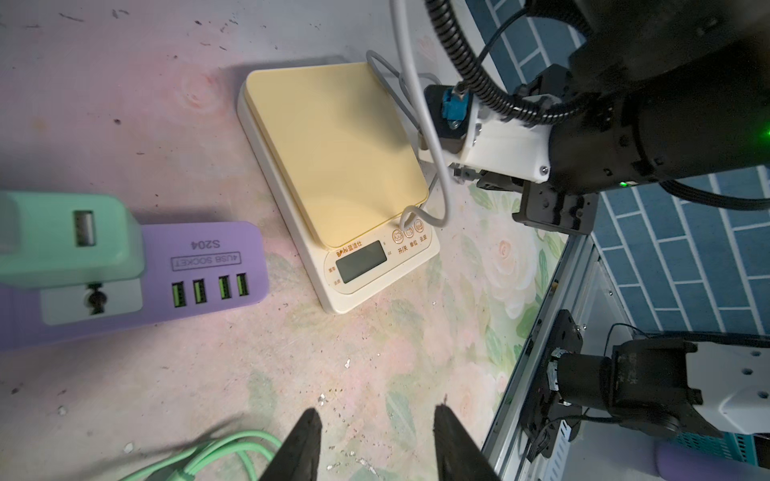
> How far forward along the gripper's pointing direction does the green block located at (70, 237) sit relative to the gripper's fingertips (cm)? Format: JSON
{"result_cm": 2.4}
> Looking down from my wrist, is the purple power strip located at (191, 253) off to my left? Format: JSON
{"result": true}
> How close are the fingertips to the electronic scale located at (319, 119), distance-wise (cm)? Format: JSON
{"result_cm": 18.5}
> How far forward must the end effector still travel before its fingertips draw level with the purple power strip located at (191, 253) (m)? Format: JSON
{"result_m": 0.072}
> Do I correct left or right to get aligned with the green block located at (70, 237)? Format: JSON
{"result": "left"}
